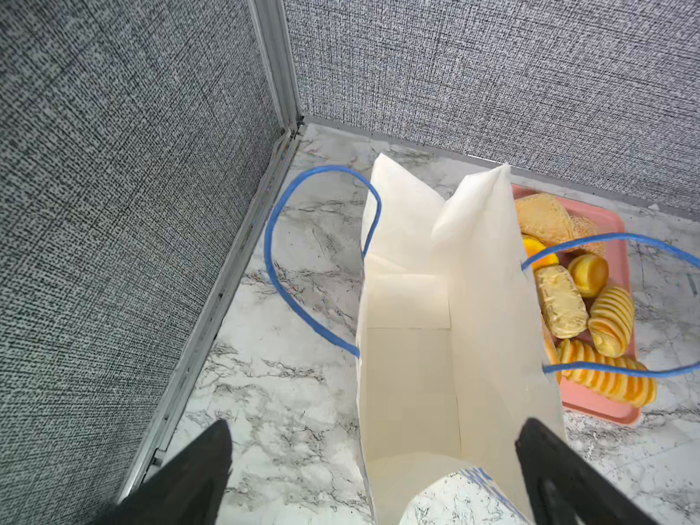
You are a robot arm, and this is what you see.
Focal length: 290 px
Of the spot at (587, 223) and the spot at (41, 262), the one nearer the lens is the spot at (41, 262).
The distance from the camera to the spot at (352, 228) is 54.5 cm.
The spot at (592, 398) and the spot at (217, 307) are 61.8 cm apart.
